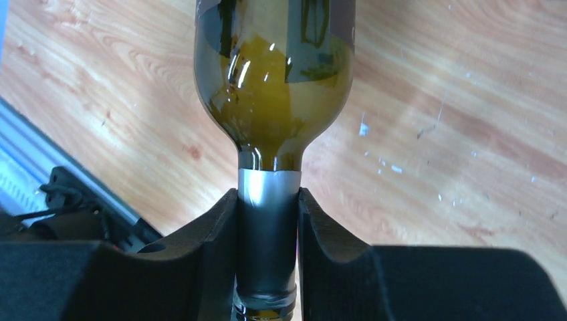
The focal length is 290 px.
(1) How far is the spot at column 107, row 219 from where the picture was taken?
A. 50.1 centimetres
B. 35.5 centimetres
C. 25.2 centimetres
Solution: B. 35.5 centimetres
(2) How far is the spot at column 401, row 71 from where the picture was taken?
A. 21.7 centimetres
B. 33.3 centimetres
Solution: A. 21.7 centimetres
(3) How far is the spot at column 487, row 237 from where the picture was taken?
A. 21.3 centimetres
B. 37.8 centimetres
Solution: A. 21.3 centimetres
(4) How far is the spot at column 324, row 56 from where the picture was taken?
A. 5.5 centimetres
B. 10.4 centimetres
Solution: B. 10.4 centimetres
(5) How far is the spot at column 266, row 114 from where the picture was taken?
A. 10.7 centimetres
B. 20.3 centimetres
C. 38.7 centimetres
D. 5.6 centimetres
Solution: A. 10.7 centimetres
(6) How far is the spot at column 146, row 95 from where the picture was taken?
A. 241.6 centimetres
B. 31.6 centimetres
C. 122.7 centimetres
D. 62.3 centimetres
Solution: B. 31.6 centimetres
